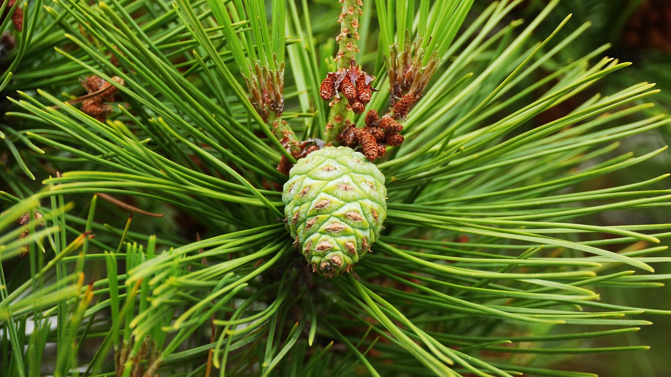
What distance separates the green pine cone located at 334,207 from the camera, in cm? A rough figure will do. About 28 centimetres
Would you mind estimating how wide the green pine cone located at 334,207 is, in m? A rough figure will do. About 0.04 metres
